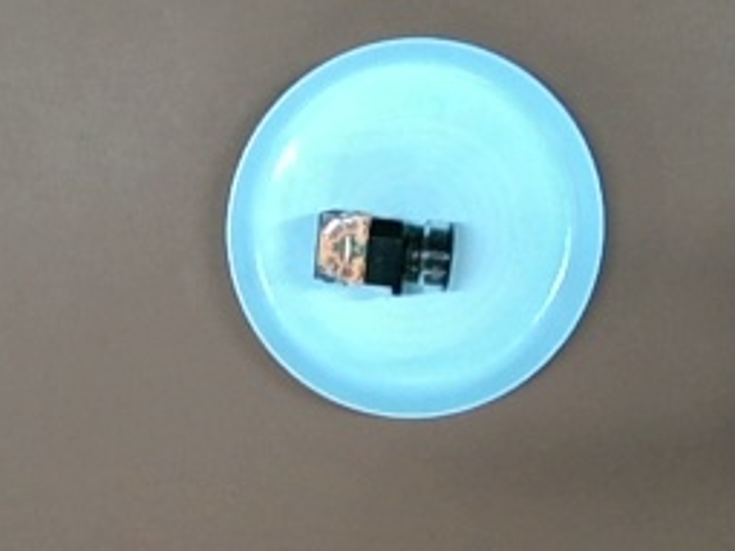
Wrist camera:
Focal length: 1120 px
Input: Any idea how wide the blue plate at pixel (413, 125) is?
Output: 7.3 inches.
